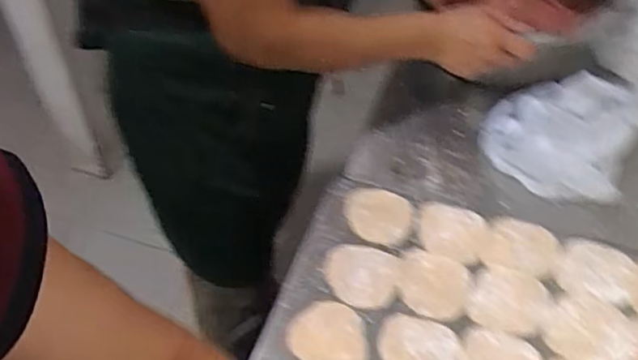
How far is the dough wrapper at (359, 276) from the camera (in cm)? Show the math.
Endpoints: (322, 269), (397, 269)
Actual size ≈ 8.1 cm
Size in the image = 397 − 322 = 75 px
Focal length ≈ 600 px
Distance = focal length × actual size ÷ size in the image = 600 × 8.1 ÷ 75 = 64.8 cm
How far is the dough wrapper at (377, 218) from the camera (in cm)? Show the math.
Endpoints: (343, 213), (412, 213)
Actual size ≈ 8.2 cm
Size in the image = 412 − 343 = 69 px
Distance = focal length × actual size ÷ size in the image = 600 × 8.2 ÷ 69 = 71.3 cm
